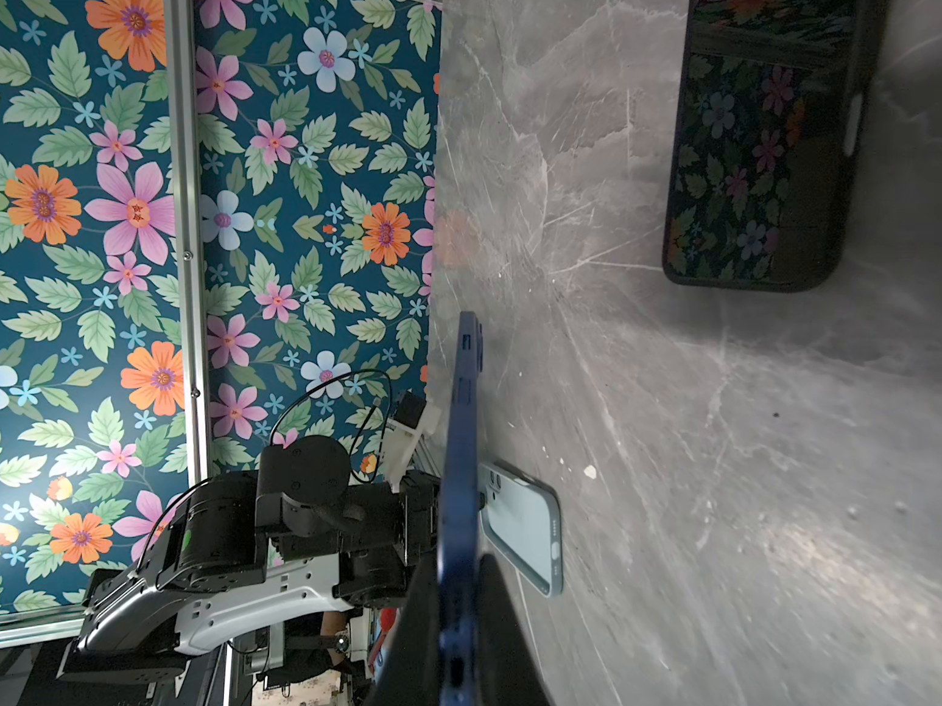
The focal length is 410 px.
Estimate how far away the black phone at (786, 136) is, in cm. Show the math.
True size ≈ 7.3 cm
Endpoints: (677, 123), (857, 145)
Apparent size = √((857 - 677)² + (145 - 123)²) = 181 px
Depth = focal length × true size / apparent size = 410 × 7.3 / 181 = 16.5 cm
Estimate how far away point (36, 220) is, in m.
0.618
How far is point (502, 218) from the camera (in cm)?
42.5
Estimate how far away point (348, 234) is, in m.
0.753
